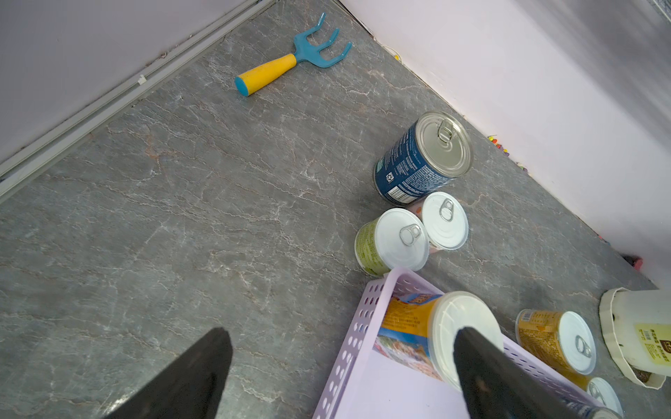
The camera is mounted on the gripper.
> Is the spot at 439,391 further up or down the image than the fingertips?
Down.
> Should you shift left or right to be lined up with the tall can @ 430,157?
Right.
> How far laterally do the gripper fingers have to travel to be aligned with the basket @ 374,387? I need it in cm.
4.3 centimeters right.
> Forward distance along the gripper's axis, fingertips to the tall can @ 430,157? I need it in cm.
20.4 centimeters.
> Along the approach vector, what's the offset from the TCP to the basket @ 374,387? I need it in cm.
9.8 centimeters.
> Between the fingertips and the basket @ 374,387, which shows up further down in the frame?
The basket @ 374,387.
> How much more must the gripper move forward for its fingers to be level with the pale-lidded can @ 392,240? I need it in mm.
170 millimeters.
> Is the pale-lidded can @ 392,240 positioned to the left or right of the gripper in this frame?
Right.
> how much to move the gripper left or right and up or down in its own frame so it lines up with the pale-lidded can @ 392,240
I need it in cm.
6.4 centimeters right; 7.2 centimeters down.
